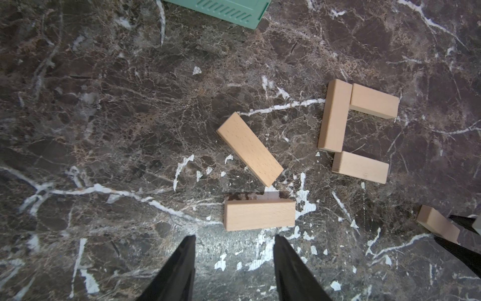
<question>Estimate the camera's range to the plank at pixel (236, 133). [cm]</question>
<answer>19.3 cm</answer>
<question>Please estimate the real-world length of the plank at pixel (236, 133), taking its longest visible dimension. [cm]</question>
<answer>8.9 cm</answer>
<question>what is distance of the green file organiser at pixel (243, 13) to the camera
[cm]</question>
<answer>18.6 cm</answer>
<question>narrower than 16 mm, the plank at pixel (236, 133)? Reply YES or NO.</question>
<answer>NO</answer>
